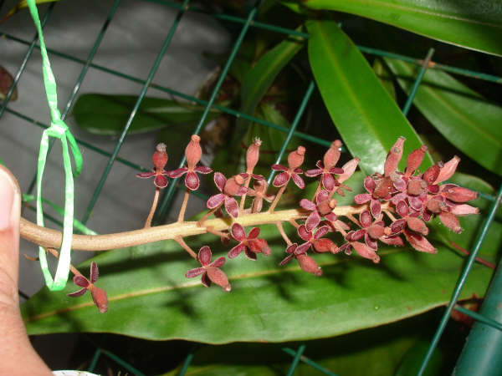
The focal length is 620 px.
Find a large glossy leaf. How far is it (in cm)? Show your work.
Location: (256, 292)
Endpoints: (25, 306), (487, 279)
Apparent size = √((487 − 25)² + (306 − 279)²) = 463 px
True size ≈ 13.7 cm
Distance from the camera = focal length × true size / apparent size = 620 × 13.7 / 463 = 18.3 cm
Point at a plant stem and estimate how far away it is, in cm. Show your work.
Location: (166, 231)
Endpoints: (25, 238), (386, 208)
Apparent size = √((386 − 25)² + (238 − 208)²) = 362 px
True size ≈ 8.1 cm
Distance from the camera = focal length × true size / apparent size = 620 × 8.1 / 362 = 13.9 cm
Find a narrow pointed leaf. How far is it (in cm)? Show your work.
Location: (357, 98)
Endpoints: (310, 21), (401, 166)
Apparent size = √((401 − 310)² + (166 − 21)²) = 171 px
True size ≈ 5.5 cm
Distance from the camera = focal length × true size / apparent size = 620 × 5.5 / 171 = 19.9 cm
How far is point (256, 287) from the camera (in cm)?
18.5
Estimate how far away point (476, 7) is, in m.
0.18
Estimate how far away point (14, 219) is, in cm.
13.3
